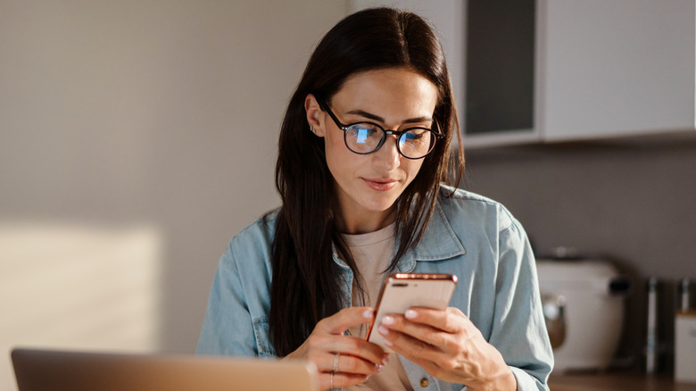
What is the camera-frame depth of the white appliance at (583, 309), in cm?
201.8
